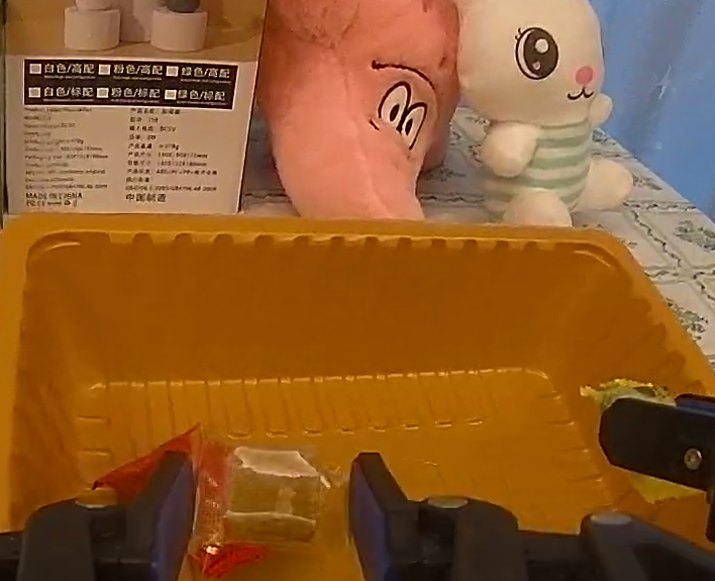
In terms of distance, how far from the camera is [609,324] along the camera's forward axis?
1.083 feet

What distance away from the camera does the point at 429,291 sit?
32.1cm

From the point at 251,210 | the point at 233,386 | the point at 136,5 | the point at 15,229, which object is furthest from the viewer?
the point at 251,210

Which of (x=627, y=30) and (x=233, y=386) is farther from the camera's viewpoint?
(x=627, y=30)

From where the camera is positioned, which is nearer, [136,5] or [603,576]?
[603,576]

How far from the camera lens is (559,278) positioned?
341 millimetres

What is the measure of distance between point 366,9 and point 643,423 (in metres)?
0.293

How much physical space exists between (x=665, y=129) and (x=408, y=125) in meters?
0.462

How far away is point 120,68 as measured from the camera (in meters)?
0.356

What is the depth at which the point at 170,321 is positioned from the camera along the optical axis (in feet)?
0.953

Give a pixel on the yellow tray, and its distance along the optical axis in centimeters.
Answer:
(294, 294), 30.2 centimeters

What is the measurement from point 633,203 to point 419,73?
0.231 meters

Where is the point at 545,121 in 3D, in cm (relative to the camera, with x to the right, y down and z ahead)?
(11.2, -9.9, 43.0)

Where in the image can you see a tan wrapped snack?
(277, 494)

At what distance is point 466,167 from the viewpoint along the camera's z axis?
0.524 meters

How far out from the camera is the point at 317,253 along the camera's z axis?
296 millimetres

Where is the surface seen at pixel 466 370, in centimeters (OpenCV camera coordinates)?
(5.1, 3.7, 34.9)

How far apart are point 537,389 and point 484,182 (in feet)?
0.529

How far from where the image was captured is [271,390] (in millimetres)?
313
